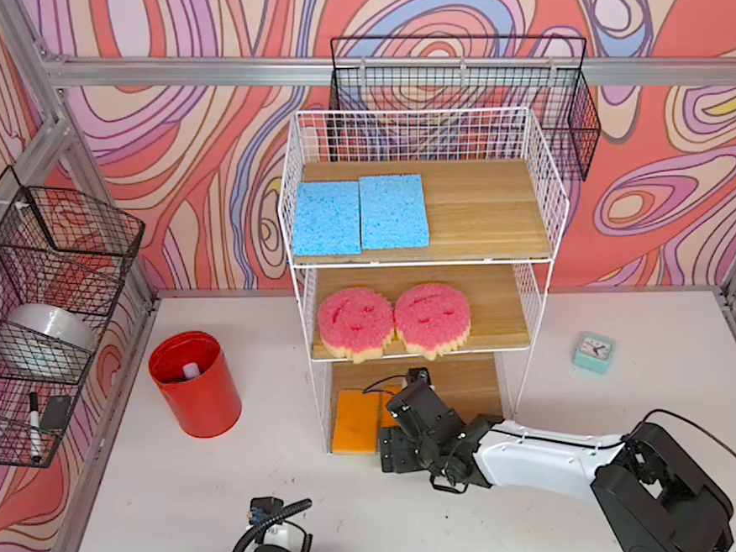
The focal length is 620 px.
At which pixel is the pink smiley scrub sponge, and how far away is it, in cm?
(356, 322), 80.7 cm
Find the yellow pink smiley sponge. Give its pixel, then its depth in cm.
(433, 319), 80.4 cm
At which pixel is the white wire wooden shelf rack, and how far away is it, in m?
(416, 239), 0.696 m
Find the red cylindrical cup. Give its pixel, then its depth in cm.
(191, 368), 100.5 cm
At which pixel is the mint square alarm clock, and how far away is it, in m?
(596, 353), 1.113 m
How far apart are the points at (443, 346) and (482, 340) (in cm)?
6.0
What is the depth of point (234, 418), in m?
1.04
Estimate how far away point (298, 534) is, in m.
0.67
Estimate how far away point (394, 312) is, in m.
0.81
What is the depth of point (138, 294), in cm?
123.2
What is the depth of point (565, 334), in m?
1.17
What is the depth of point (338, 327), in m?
0.80
